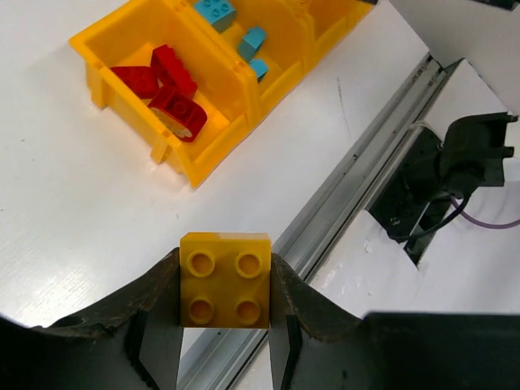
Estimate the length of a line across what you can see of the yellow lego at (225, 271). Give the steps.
True size ≈ 3.3 cm
Edges: (225, 233), (225, 327)
Size in the image = 327 − 233 = 94 px
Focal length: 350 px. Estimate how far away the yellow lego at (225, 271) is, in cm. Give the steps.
Depth = focal length × true size ÷ size in the image = 350 × 3.3 ÷ 94 = 12.3 cm
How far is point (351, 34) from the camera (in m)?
0.57
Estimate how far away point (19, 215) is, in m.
0.35
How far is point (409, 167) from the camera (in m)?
0.53
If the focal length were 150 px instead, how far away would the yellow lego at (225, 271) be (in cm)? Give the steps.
Depth = focal length × true size ÷ size in the image = 150 × 3.3 ÷ 94 = 5.3 cm
